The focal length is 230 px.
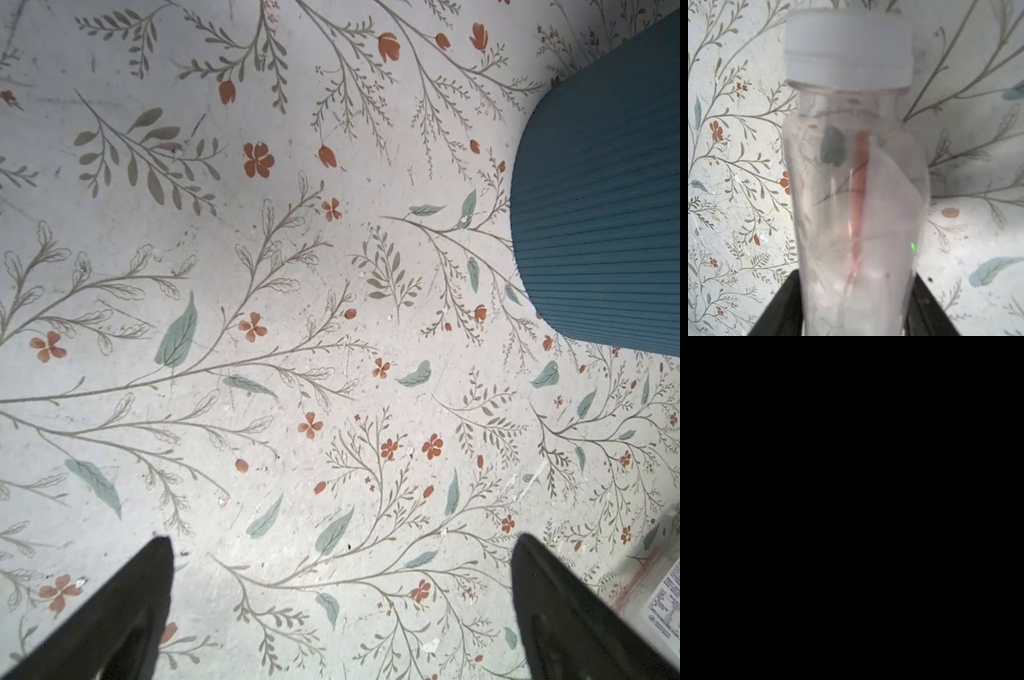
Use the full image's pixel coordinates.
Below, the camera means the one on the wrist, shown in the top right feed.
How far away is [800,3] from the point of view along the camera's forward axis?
108mm

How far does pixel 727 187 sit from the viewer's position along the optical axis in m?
0.196

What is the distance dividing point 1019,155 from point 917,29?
6.3cm

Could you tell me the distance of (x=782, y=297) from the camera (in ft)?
0.259

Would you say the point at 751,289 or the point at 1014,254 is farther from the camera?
the point at 751,289

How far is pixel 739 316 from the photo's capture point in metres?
0.284

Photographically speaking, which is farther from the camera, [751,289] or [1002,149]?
[751,289]

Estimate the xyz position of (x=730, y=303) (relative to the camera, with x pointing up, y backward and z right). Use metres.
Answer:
(-0.151, -0.281, -0.150)

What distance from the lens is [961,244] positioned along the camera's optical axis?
0.117 meters

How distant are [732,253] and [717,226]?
29 millimetres

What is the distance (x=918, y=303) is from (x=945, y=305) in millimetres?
74

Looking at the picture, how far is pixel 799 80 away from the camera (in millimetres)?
121

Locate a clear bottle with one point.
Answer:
(850, 165)

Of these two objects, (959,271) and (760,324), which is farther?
(959,271)

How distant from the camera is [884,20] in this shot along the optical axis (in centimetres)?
9.4

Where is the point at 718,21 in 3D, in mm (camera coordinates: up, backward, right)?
(85, -135, -85)

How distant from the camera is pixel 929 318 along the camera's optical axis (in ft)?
0.229

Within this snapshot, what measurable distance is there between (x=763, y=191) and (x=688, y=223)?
0.147m
